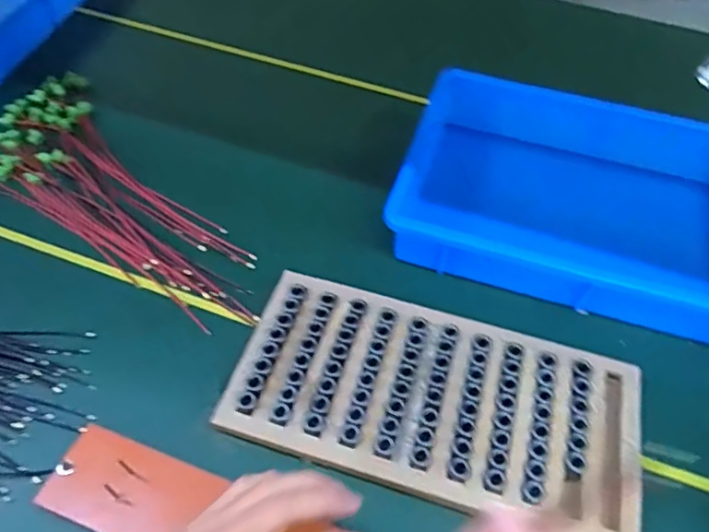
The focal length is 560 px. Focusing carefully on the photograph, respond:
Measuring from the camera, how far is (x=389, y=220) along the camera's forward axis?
56.4cm

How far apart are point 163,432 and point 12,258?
0.270 meters

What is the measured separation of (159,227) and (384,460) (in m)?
0.358

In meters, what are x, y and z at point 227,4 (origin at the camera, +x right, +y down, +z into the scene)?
(-0.232, -0.481, 1.031)

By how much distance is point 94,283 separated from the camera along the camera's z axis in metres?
0.583

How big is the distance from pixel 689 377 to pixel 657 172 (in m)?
0.274

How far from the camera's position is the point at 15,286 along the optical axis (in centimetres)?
57.4

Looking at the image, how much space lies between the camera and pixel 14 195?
638 millimetres

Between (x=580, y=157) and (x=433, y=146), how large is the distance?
7.87 inches

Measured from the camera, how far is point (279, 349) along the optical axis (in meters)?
0.517

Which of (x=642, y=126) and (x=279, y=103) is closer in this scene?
(x=642, y=126)

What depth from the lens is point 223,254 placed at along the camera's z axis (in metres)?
0.614

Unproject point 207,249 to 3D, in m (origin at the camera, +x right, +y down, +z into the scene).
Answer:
(-0.161, -0.018, 0.619)

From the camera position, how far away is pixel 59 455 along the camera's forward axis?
47.2 centimetres

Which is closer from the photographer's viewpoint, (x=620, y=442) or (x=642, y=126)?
(x=620, y=442)

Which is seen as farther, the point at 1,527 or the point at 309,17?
the point at 309,17

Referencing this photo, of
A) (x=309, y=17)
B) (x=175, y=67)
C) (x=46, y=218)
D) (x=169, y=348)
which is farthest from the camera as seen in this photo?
(x=309, y=17)

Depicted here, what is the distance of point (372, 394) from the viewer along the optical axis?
19.34 inches

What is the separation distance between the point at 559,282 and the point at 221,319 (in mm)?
338

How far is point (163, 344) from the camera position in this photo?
543 millimetres

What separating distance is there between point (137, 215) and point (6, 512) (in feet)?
1.033

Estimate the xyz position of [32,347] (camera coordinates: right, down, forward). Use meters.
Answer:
(-0.299, 0.076, 0.528)

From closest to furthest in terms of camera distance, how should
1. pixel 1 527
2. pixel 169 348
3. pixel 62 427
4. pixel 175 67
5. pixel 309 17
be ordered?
pixel 1 527 → pixel 62 427 → pixel 169 348 → pixel 175 67 → pixel 309 17
